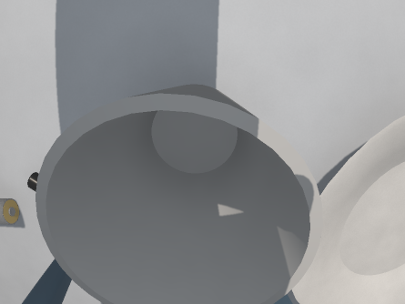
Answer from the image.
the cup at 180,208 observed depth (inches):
4.6
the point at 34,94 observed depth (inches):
5.1
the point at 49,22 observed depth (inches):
4.5
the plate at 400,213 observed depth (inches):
5.8
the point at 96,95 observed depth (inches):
5.1
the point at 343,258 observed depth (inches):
6.3
